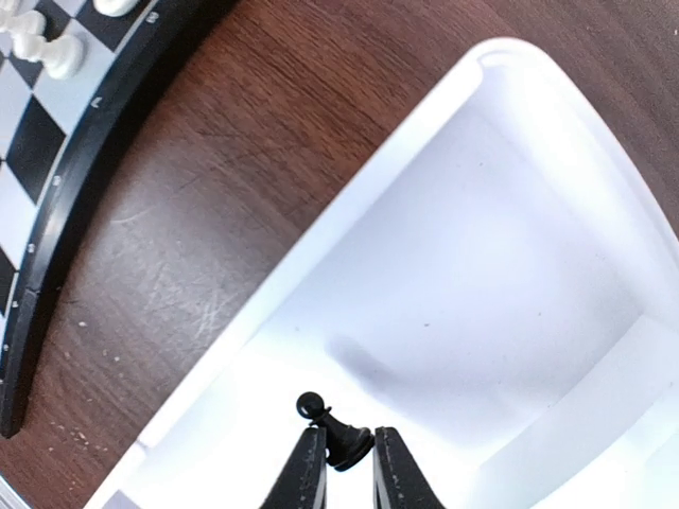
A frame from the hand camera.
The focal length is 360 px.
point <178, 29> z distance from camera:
8.4 centimetres
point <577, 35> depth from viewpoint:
8.6 centimetres
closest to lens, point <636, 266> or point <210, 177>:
point <636, 266>
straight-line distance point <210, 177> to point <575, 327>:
12.8 centimetres
